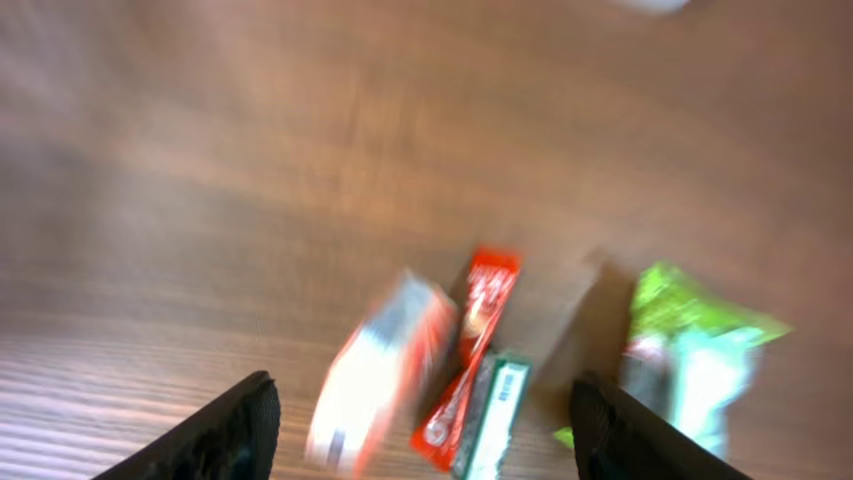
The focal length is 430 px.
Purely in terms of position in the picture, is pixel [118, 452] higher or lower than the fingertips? Lower.
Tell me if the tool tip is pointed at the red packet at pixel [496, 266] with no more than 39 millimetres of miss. No.
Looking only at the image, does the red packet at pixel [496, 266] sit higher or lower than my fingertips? Higher.
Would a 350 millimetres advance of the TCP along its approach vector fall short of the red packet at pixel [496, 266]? No.
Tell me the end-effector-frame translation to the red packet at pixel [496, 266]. 48 millimetres right, then 75 millimetres down, then 191 millimetres forward.
